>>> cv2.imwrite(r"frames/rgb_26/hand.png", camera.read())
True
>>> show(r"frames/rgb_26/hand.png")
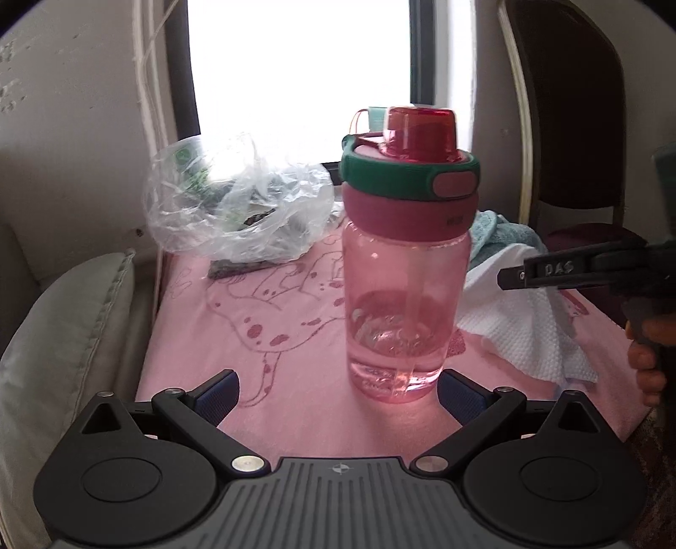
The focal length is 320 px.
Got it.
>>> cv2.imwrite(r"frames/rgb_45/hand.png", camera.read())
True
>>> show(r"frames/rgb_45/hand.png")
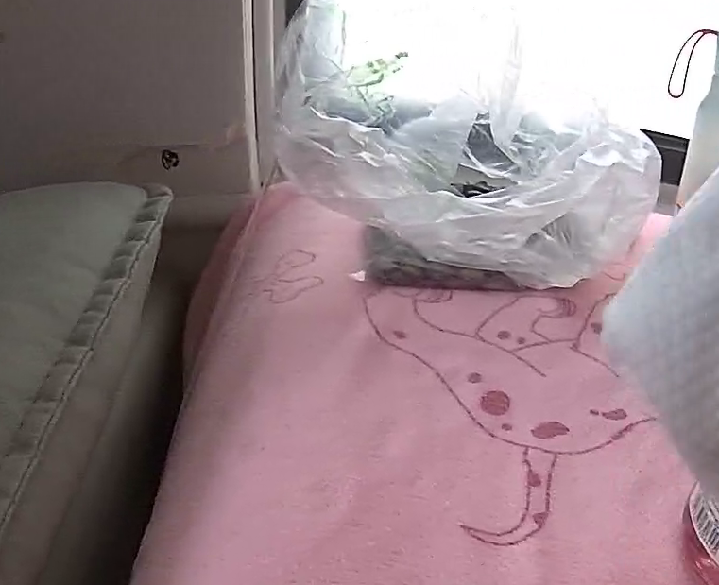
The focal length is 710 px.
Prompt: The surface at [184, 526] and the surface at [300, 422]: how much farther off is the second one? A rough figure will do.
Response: 4 centimeters

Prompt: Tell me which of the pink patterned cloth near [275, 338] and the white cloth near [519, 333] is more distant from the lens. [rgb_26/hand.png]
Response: the pink patterned cloth

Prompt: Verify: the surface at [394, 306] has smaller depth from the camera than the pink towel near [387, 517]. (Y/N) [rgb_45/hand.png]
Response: N

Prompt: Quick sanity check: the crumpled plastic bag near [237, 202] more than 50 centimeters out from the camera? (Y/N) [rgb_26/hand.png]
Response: N

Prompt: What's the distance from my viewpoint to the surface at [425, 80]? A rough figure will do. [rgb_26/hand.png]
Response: 48 centimeters

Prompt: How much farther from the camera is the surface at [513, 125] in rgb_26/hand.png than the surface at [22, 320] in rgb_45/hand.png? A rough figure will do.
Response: 15 centimeters

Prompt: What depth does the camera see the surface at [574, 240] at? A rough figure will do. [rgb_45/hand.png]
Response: 35 centimeters

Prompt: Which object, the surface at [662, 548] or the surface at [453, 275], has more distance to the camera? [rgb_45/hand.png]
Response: the surface at [453, 275]

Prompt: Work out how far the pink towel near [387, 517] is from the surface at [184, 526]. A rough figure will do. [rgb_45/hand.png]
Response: 7 centimeters

